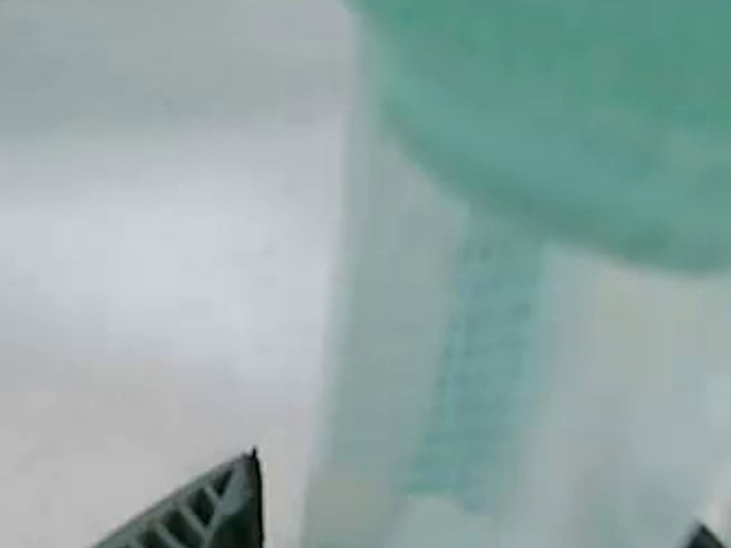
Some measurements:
3D dist the spot at pixel (x=104, y=122) to the spot at pixel (x=164, y=122) - 2.2 centimetres.
the spot at pixel (x=104, y=122) observed depth - 36.9 centimetres.
nearest pick (the spot at pixel (x=166, y=18), the spot at pixel (x=276, y=397)) - The spot at pixel (x=276, y=397).
the spot at pixel (x=84, y=78) range from camera - 38.6 centimetres.
direct distance the spot at pixel (x=166, y=18)–the spot at pixel (x=84, y=78) - 5.2 centimetres.
the spot at pixel (x=14, y=62) depth estimate - 38.8 centimetres.
the spot at pixel (x=157, y=150) depth estimate - 36.0 centimetres.
